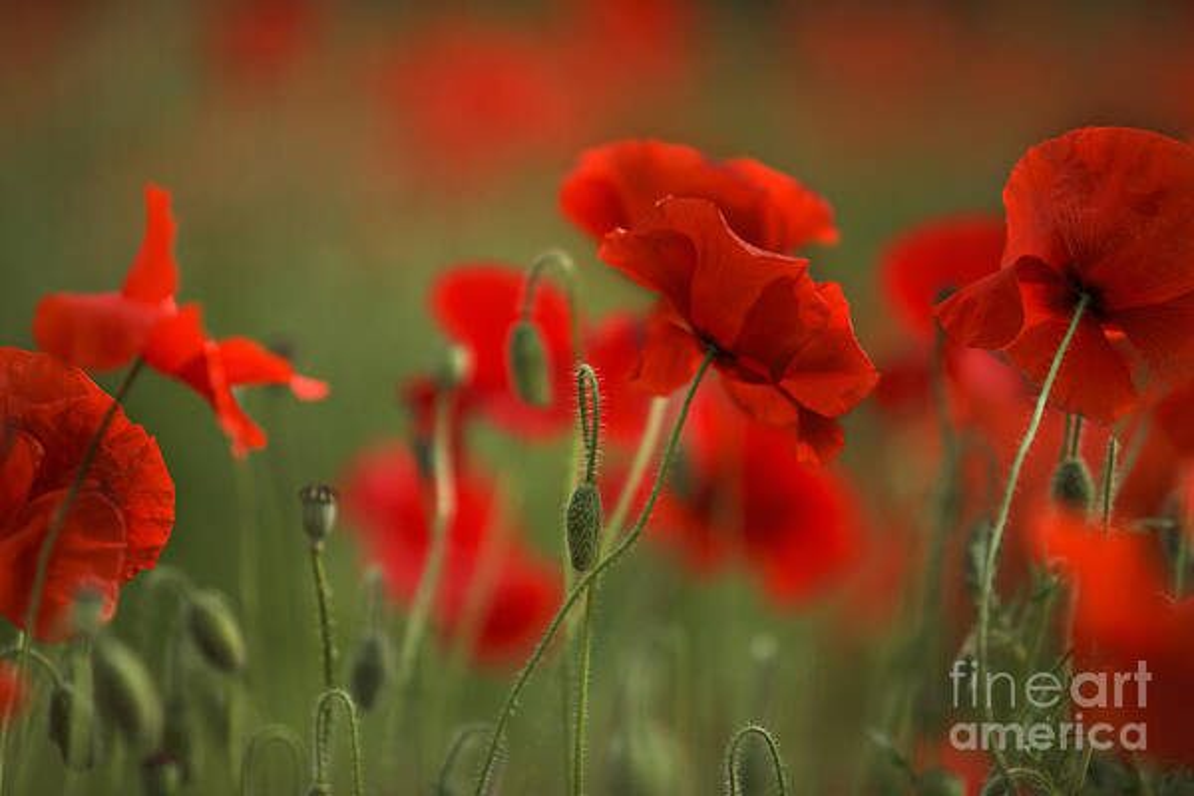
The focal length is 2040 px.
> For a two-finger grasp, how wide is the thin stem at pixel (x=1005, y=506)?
0.2 cm
